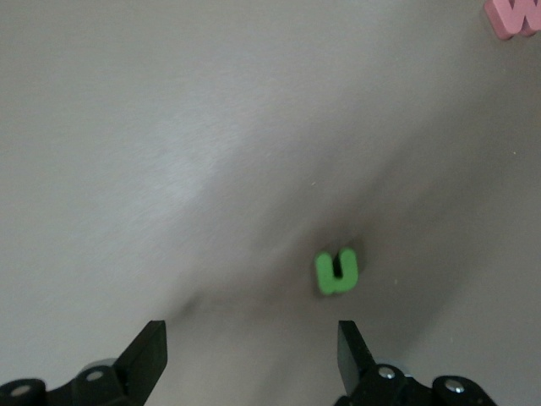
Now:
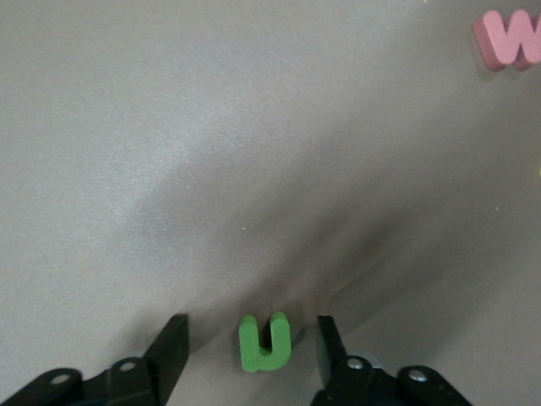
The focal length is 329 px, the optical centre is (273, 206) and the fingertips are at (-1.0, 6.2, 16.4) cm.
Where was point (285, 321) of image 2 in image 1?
[351, 254]
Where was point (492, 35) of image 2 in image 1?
[500, 11]
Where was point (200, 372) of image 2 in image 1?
[287, 298]
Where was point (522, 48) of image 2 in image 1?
[527, 19]
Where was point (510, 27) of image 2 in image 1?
[515, 3]
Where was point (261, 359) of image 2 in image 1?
[335, 283]
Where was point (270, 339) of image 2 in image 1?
[340, 268]
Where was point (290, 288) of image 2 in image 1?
[352, 229]
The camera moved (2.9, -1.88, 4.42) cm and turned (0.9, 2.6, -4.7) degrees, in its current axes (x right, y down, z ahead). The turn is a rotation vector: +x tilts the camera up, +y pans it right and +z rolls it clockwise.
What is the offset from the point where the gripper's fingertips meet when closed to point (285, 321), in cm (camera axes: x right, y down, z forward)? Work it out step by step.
Match in image 1: (351, 254)
Lens distortion: small
With the camera's turn undone = (351, 254) rotated by (-0.9, -2.6, 4.7) degrees = (331, 264)
Parallax in y = 264 − 321 = -57 px
Pixels from centre = 264 − 206 = 58 px
Depth = (focal length × move down − pixels from centre × move ahead) ÷ parallax = (329 × (-1.88) − 58 × 4.42) ÷ (-57) = (-618.52 − 256.36) ÷ (-57) = -874.88 ÷ (-57) = 15.3 cm
Right of the camera = (x − centre x) × depth ÷ focal length = (285 − 273) × 15.3 ÷ 329 = 0.6 cm
Down from the camera = (y − centre y) × depth ÷ focal length = (321 − 206) × 15.3 ÷ 329 = 5.3 cm
Offset = (right, down, depth) − fingertips = (0.6, 5.3, 15.3) − (-1.0, 6.2, 16.4) = (1.6, -0.9, -1.1) cm
Would the fingertips close on that exact spot? yes
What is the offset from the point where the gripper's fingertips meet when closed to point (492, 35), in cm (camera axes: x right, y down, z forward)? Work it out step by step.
Match in image 1: (500, 11)
Lens distortion: small
With the camera's turn undone = (500, 11) rotated by (-0.9, -2.6, 4.7) degrees = (491, 41)
Parallax in y = 41 − 35 = 6 px, too small to triangulate
Estimated depth ≈ 14.8 cm
Right of the camera ≈ 10.0 cm
Down from the camera ≈ -7.8 cm
Offset = (right, down, depth) − fingertips = (10.0, -7.8, 14.8) − (-1.0, 6.2, 16.4) = (11.0, -14.0, -1.6) cm
Would the fingertips close on that exact spot? no
